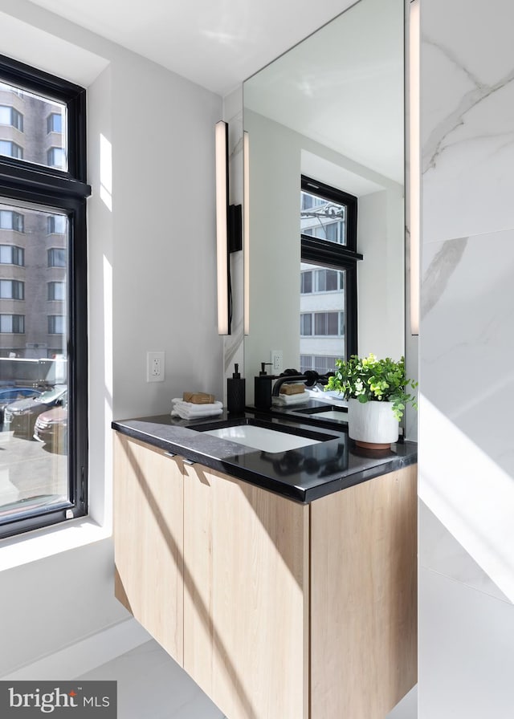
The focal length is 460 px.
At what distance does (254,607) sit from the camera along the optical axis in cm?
116

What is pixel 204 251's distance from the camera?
84.4 inches

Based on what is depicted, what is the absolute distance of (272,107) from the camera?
1.94 m

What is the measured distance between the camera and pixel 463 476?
874 mm

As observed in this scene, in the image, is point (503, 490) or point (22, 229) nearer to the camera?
point (503, 490)

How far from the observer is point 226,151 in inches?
82.2

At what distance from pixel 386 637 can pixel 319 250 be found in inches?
50.7

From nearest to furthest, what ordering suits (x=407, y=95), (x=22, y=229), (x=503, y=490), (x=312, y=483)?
(x=503, y=490) → (x=312, y=483) → (x=407, y=95) → (x=22, y=229)

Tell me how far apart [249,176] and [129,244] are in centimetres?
64

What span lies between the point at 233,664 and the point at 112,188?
5.51 ft

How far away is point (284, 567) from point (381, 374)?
2.05 ft

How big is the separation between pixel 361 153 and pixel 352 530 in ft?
4.04

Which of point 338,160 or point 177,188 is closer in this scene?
point 338,160

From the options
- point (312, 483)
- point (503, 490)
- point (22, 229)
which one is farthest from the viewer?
point (22, 229)

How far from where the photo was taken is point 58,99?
1895 mm

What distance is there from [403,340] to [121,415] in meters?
1.12

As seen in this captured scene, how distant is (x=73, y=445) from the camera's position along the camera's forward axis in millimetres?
1924

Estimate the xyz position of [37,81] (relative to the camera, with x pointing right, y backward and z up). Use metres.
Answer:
(-0.87, -1.82, 1.10)

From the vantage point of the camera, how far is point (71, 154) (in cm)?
192

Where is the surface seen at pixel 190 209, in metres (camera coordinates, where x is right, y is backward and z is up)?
(-0.30, -2.08, 0.68)

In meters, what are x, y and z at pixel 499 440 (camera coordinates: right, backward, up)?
(0.43, -0.82, -0.15)

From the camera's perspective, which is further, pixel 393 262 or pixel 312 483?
pixel 393 262

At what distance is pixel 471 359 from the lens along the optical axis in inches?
33.6
